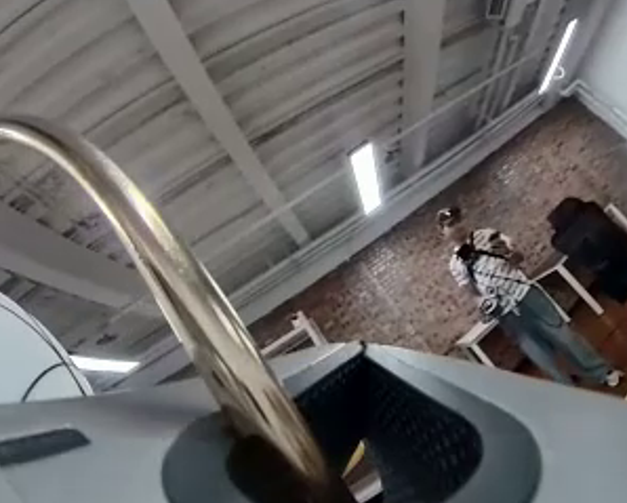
- Measure point x=95, y=222 to point x=285, y=131, straight line. [m]
- 1.71 m.
- closer to camera: point x=95, y=222 or point x=579, y=118?
- Point x=95, y=222.
- How much distance separates the camera from point x=482, y=112 in m?
- 3.78 m.
- Need depth of point x=600, y=278 from the camera. [m]
- 1.71 m.
- Assess if point x=110, y=375 is at a larger distance from the camera than point x=285, y=131.
- Yep.
